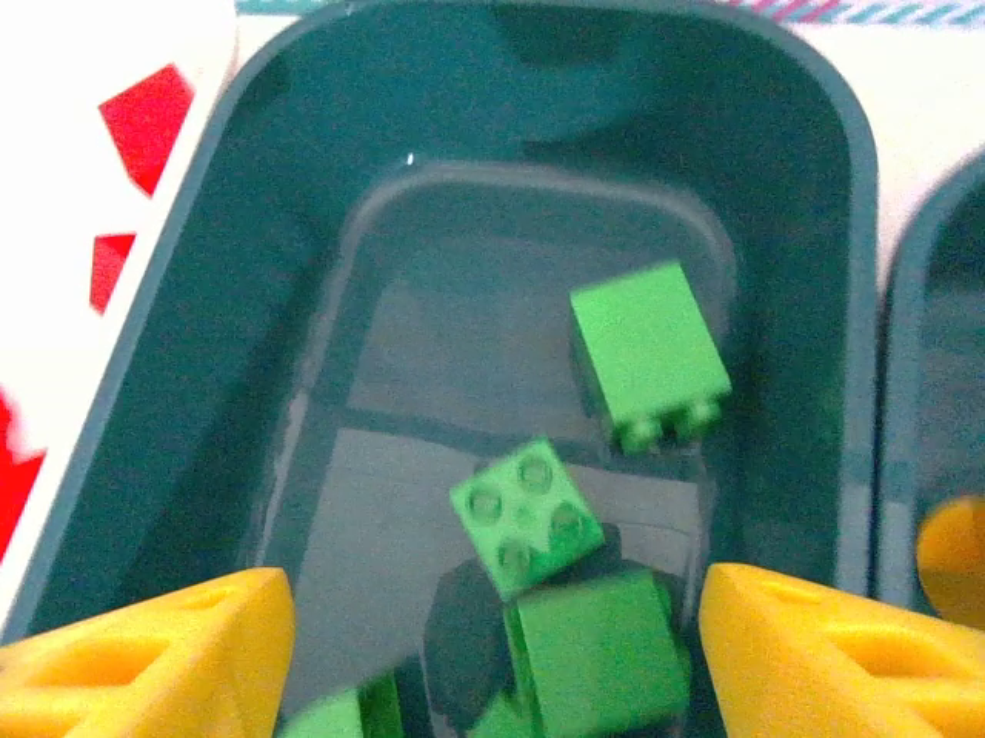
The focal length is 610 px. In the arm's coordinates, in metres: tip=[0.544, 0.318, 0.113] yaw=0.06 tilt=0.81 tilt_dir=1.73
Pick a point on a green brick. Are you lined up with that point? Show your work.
Green brick: pixel (601, 664)
Spot straight below the gripper: (522, 595)
Gap right in the image: about 0.019 m
Gap up in the image: about -0.016 m
Image right, in the arm's axes = (cos(yaw), sin(yaw)) = (cos(0.06), sin(0.06)) = (0.998, 0.060)
Image up, in the arm's axes = (-sin(yaw), cos(yaw)) = (-0.060, 0.998)
Move = gap right * image right + gap up * image up = 0.019 * (0.998, 0.060) + (-0.016) * (-0.060, 0.998) = (0.020, -0.015) m
Target = tip + move = (0.544, 0.318) + (0.020, -0.015) = (0.564, 0.303) m
Distance to move = sqrt(0.020^2 + (-0.015)^2) = 0.025 m
Lined up (within 0.02 m)? 0.025 >= 0.02, so no
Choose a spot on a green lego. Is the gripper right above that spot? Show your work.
Green lego: pixel (528, 521)
Spot straight below the gripper: (522, 595)
Gap right in the image: about 0.002 m
Gap up in the image: about 0.019 m
Image right, in the arm's axes = (cos(yaw), sin(yaw)) = (cos(0.06), sin(0.06)) = (0.998, 0.060)
Image up, in the arm's axes = (-sin(yaw), cos(yaw)) = (-0.060, 0.998)
Move = gap right * image right + gap up * image up = 0.002 * (0.998, 0.060) + 0.019 * (-0.060, 0.998) = (0.001, 0.019) m
Target = tip + move = (0.544, 0.318) + (0.001, 0.019) = (0.545, 0.337) m
Distance to move = sqrt(0.001^2 + 0.019^2) = 0.019 m
Lined up (within 0.02 m)? 0.019 < 0.02, so yes
